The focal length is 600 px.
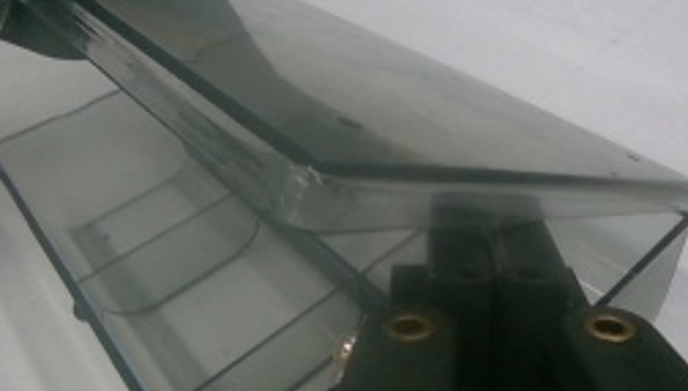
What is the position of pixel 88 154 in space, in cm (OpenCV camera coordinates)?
(-11.2, -1.8, 28.4)

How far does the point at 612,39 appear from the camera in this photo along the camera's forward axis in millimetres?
288

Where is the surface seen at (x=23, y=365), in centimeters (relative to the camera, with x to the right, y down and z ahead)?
(-9.9, 5.3, 19.8)

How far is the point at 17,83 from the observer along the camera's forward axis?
0.354 m

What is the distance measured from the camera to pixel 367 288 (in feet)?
0.634

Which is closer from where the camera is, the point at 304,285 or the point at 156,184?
the point at 304,285

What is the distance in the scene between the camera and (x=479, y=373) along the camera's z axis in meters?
0.078

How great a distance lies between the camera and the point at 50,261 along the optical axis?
23.1 cm

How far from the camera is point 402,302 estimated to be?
8.0 centimetres

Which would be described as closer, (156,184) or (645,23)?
(156,184)

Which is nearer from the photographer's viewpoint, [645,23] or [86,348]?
[86,348]

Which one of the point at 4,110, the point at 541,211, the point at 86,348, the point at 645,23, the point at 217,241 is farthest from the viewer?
the point at 4,110

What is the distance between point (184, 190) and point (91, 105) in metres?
0.102

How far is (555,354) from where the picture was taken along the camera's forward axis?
0.227ft

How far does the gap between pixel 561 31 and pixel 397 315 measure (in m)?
0.271

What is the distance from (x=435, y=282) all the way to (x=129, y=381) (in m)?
0.135

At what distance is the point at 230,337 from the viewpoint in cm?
18.9

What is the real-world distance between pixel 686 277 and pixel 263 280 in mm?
138

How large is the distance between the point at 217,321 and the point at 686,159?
0.593ft

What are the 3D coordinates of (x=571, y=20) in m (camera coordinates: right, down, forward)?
(0.123, -0.094, 0.308)

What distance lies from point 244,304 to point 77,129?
155mm

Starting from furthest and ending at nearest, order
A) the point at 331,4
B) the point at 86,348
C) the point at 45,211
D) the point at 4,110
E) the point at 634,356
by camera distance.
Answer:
the point at 331,4
the point at 4,110
the point at 45,211
the point at 86,348
the point at 634,356

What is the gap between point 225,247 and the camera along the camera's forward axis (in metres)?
0.220
